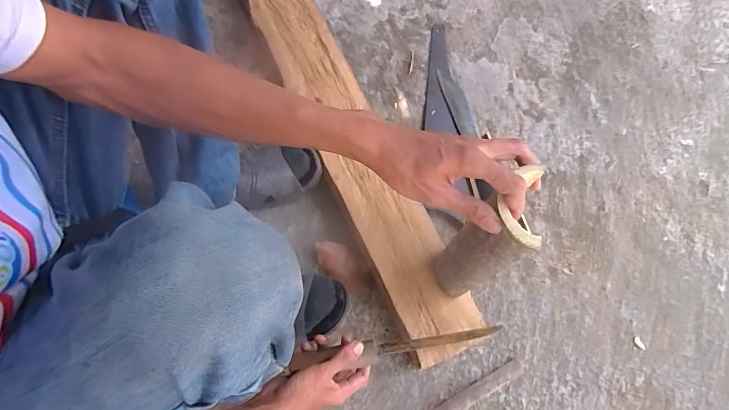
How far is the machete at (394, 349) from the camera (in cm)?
55.3
